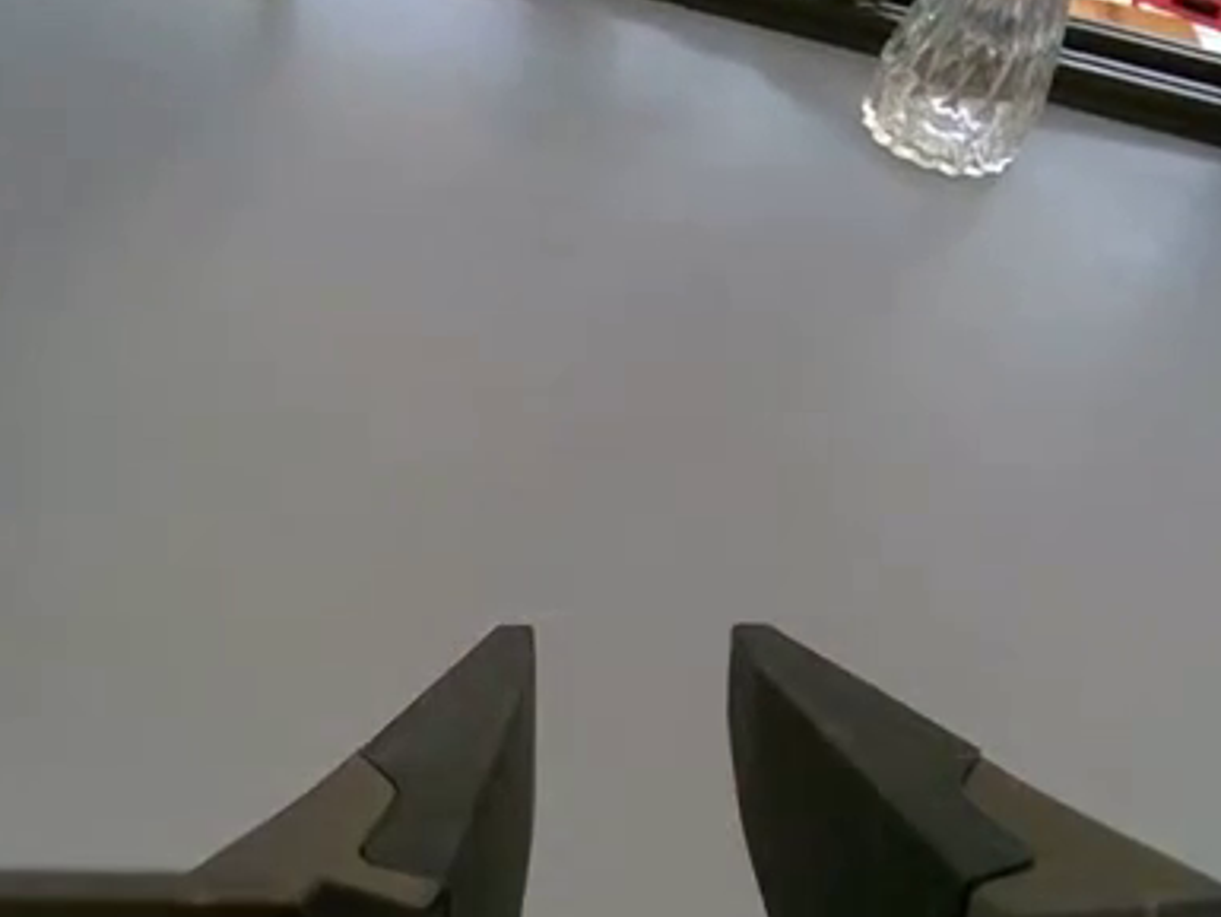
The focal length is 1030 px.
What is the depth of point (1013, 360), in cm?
34.1
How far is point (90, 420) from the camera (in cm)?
26.3
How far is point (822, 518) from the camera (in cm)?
27.7
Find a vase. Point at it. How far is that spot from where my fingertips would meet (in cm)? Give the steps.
Where the fingertips would meet: at (627, 665), depth ≈ 11.0 cm
Vase: at (972, 58), depth ≈ 39.8 cm
Ahead = object depth - fingertip depth = 39.8 - 11.0 = 28.8 cm
Right of the fingertips ≈ 16.1 cm
Down from the fingertips ≈ -18.6 cm
Straight-line distance = sqrt(ahead^2 + right^2 + down^2) = sqrt(28.8^2 + 16.1^2 + (-18.6)^2) = 37.9 cm
